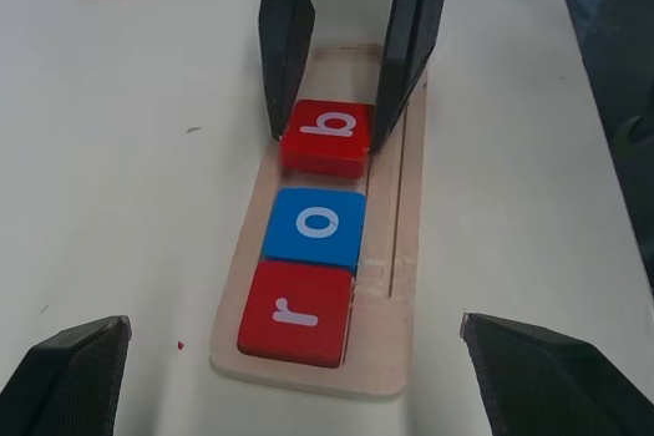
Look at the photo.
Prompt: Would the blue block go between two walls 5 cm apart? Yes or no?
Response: yes

